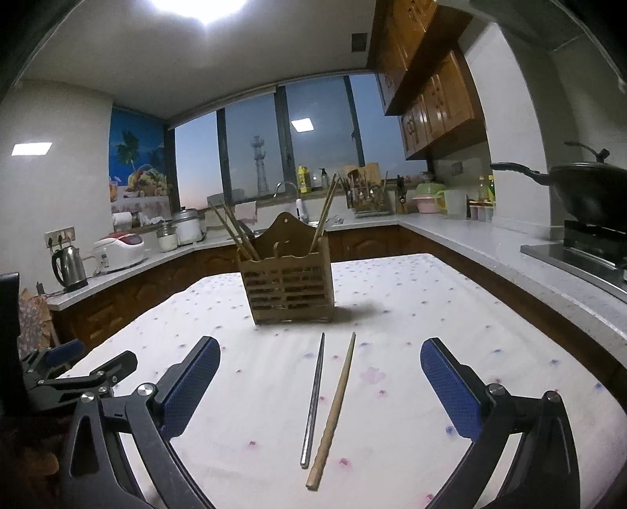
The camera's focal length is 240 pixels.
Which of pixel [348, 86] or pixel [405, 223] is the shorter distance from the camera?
Pixel [405, 223], I think.
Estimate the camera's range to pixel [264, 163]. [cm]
Its depth is about 208 centimeters.
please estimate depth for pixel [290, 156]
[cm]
Pixel [290, 156] sits about 203 centimeters away.
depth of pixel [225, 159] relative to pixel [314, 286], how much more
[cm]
Around 171 centimeters, I think.
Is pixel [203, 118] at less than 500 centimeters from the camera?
yes
